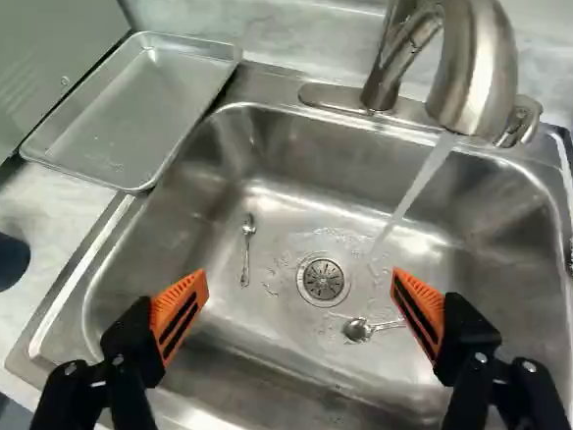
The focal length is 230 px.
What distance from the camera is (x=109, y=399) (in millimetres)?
91

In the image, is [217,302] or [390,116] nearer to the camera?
[390,116]

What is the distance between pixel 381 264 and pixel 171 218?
40.7 cm

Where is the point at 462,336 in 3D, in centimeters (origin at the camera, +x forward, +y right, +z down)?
(10.3, 8.2, 5.6)

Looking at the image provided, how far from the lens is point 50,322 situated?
0.887 ft

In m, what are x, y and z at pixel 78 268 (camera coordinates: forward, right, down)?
(0.295, -0.256, 0.066)

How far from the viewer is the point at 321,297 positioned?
46.9 cm

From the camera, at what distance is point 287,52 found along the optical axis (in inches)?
17.08

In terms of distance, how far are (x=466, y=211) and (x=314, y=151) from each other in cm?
29.6

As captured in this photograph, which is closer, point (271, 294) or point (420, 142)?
point (420, 142)

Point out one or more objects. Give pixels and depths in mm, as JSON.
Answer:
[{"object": "faucet", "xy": [478, 74], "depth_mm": 132}, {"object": "sink", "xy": [303, 211], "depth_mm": 537}, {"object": "metal tray", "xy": [132, 113], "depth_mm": 406}]

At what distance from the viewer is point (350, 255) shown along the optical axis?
49.4 centimetres

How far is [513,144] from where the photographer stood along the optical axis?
1.106ft

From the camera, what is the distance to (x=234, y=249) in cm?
51.5

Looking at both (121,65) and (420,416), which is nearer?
(420,416)

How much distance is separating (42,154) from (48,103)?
0.080m

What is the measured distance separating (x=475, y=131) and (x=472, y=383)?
13.6 centimetres

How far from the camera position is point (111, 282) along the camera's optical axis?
305mm
